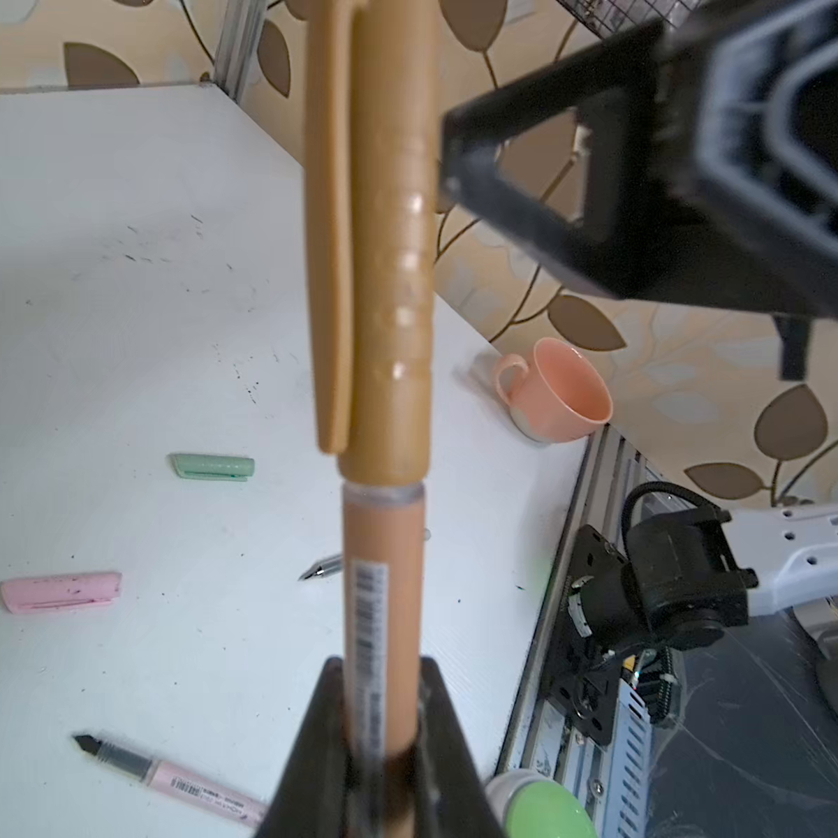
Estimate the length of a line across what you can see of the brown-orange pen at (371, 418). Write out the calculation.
Actual span ≈ 1.4 cm
Edge pixels: (317, 418), (428, 419)
Span in pixels = √((428 − 317)² + (419 − 418)²) = 111 px
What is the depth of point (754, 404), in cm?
59.0
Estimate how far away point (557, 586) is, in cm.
46.4
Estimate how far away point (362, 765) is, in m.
0.069
